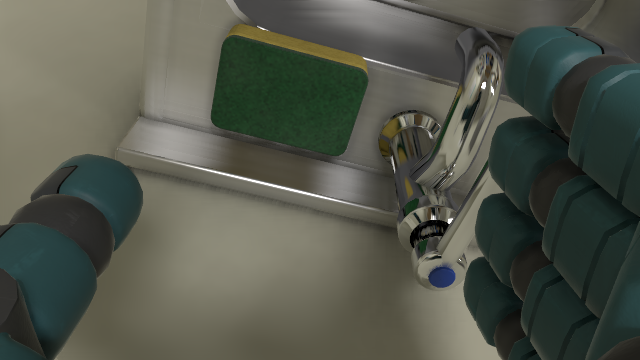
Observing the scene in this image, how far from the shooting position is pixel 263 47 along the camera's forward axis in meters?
0.319

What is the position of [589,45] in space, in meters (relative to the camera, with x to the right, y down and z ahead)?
(0.068, -0.034, 0.130)

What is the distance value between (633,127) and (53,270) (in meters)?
0.131

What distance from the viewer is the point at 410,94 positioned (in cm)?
36.7

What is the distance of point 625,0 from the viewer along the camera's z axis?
0.420 metres

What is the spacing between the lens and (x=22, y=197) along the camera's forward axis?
304 millimetres

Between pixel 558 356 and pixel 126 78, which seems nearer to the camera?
pixel 558 356

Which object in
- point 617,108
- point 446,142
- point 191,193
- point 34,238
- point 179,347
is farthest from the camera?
point 191,193

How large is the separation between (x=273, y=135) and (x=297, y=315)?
12.6 centimetres

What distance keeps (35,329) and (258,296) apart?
0.178 m

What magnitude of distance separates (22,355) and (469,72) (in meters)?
0.234

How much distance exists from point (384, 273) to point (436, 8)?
250 mm

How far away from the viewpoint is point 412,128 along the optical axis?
0.366 m

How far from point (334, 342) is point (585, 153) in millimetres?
191

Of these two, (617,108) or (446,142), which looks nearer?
(617,108)

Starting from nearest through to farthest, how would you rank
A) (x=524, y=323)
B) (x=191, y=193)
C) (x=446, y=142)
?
(x=524, y=323), (x=446, y=142), (x=191, y=193)

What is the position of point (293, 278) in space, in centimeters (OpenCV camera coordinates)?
(-1.6, 5.8, 30.8)

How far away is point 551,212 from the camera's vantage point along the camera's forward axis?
133mm

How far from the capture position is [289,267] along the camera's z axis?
1.031 ft

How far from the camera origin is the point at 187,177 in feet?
1.166

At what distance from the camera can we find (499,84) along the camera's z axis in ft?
0.874

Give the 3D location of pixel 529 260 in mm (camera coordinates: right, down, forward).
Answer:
(62, 24, 153)

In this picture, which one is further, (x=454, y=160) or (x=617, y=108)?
(x=454, y=160)
